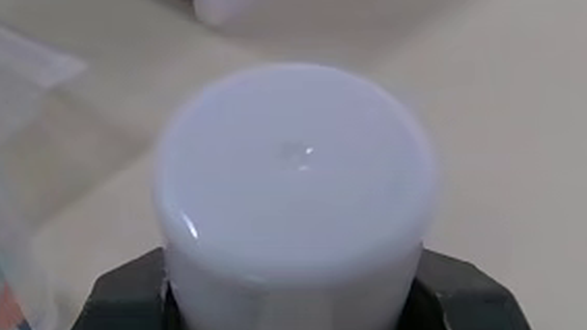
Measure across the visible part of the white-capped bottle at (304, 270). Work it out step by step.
Real span: about 2.3 cm
Endpoints: (165, 251), (410, 286)
Apparent span = sqrt((410 - 165)^2 + (286 - 251)^2) = 247 px
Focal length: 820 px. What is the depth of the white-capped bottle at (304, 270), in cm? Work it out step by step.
Depth = focal length * real span / apparent span = 820 * 2.3 / 247 = 7.6 cm
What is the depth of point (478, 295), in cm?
7.8
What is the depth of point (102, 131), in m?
0.209
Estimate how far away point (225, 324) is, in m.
0.078
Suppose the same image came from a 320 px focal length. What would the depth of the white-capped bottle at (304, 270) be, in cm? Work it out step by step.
Depth = focal length * real span / apparent span = 320 * 2.3 / 247 = 3.0 cm
